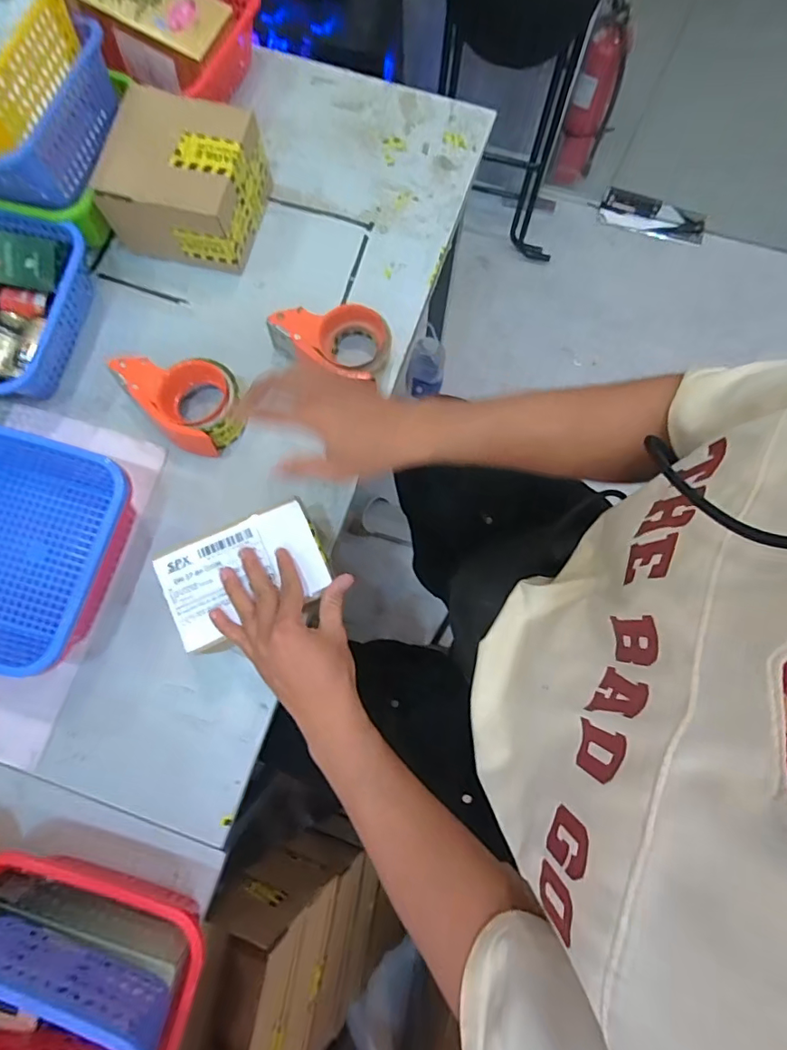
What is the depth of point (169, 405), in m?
0.565
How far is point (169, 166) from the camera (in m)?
0.570
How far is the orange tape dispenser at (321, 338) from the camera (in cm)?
61.3
